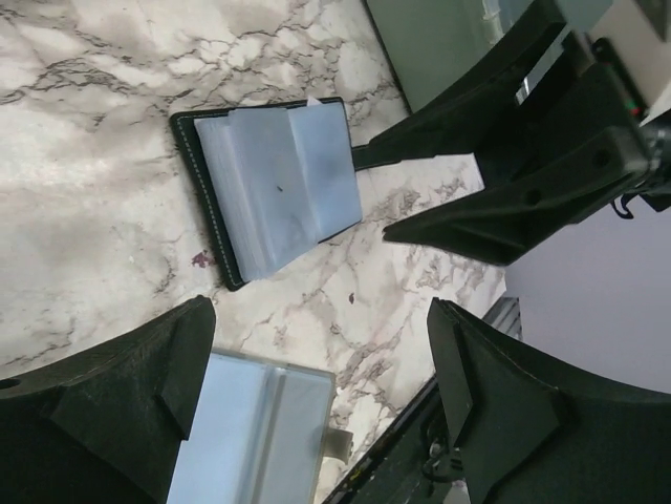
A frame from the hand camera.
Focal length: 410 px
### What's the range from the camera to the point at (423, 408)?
0.450 metres

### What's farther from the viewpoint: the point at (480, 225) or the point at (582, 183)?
the point at (480, 225)

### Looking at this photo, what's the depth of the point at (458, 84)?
0.236 metres

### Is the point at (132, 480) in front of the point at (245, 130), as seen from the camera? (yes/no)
yes

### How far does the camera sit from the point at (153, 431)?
0.102 metres

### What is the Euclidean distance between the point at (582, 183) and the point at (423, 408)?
0.337 metres

